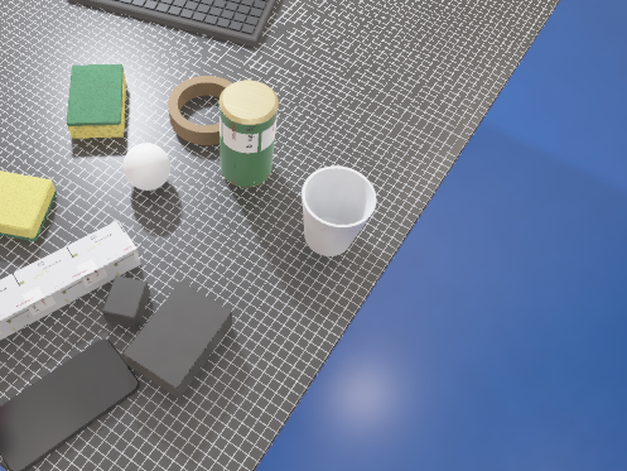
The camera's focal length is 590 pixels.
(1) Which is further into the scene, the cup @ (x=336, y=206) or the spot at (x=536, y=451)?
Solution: spot at (x=536, y=451)
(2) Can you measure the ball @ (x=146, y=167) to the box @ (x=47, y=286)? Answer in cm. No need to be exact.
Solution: 18
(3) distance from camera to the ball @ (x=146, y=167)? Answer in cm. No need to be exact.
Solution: 69
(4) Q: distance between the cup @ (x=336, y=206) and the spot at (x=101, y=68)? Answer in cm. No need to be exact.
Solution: 37
